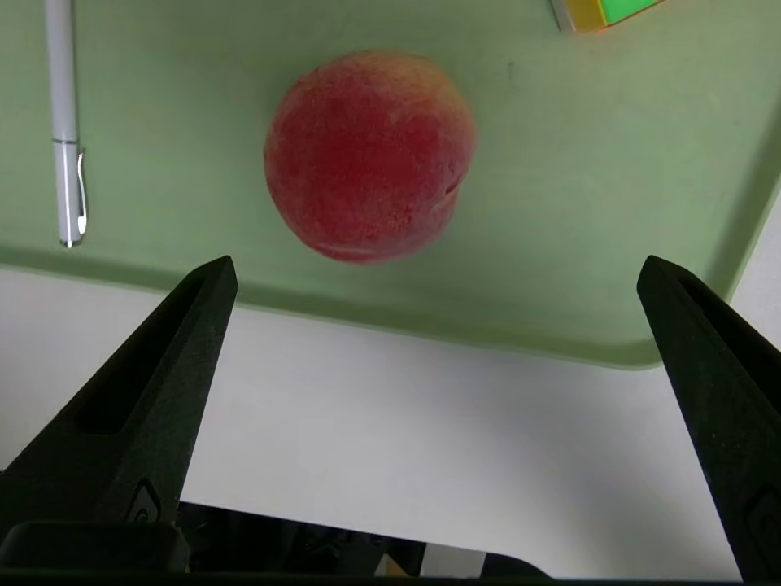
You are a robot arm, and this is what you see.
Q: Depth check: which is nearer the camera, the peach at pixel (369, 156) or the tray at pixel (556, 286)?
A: The peach.
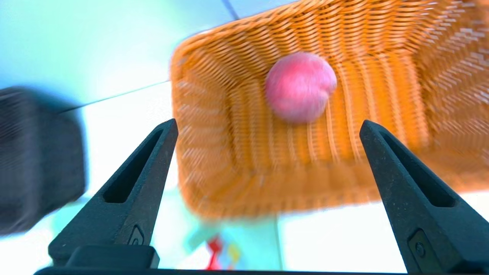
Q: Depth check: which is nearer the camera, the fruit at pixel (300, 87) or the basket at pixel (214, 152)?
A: The fruit.
